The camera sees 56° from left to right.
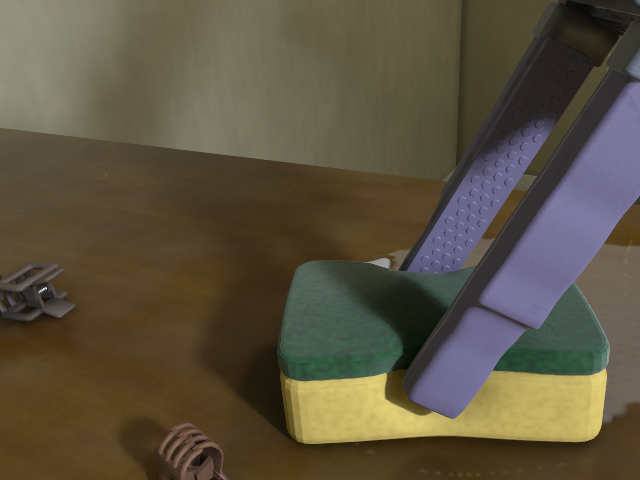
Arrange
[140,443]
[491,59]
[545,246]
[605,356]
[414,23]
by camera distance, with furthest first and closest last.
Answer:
1. [491,59]
2. [414,23]
3. [140,443]
4. [605,356]
5. [545,246]

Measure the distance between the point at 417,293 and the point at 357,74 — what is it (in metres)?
1.503

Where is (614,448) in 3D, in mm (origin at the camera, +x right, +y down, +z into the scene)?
(85, 60, 176)

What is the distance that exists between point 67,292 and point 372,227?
157 millimetres

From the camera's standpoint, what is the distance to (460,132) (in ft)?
8.036

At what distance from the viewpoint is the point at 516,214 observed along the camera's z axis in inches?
5.86

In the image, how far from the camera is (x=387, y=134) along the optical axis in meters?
1.862

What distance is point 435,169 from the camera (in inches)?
90.55

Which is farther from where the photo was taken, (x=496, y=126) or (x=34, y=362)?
(x=34, y=362)

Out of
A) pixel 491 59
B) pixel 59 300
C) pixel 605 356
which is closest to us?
pixel 605 356

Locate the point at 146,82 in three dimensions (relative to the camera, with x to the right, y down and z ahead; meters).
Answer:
(-0.284, -0.258, 0.994)

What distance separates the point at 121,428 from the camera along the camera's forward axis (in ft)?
0.642

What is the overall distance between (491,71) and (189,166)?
207.1cm

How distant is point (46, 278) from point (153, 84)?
0.818 m

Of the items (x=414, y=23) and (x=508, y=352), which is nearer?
(x=508, y=352)

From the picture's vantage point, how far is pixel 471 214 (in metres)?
0.209

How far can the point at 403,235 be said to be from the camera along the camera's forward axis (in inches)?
12.54

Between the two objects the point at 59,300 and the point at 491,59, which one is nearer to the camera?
the point at 59,300

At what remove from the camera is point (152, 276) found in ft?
0.960

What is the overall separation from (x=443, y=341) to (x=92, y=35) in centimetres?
87.8

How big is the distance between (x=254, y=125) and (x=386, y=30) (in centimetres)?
67.8

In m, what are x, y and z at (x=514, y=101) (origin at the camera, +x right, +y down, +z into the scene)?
(0.062, -0.044, 0.192)

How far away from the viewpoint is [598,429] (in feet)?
0.576
